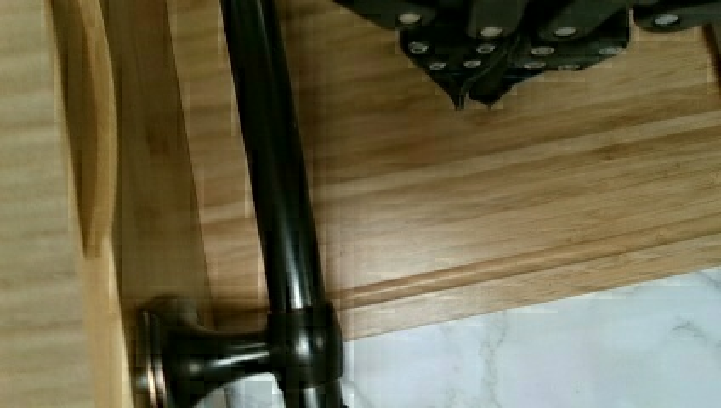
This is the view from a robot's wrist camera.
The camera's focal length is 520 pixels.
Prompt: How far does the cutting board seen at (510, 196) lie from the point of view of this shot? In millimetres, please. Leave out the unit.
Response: 254

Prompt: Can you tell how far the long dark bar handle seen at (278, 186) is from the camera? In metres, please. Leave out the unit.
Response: 0.205

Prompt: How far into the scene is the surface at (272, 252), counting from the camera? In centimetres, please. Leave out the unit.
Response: 20.2

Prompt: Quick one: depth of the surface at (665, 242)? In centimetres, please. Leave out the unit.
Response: 25.1

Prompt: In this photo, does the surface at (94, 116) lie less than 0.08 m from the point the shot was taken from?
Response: No.

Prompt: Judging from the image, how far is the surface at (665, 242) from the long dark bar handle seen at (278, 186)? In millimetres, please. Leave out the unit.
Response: 185

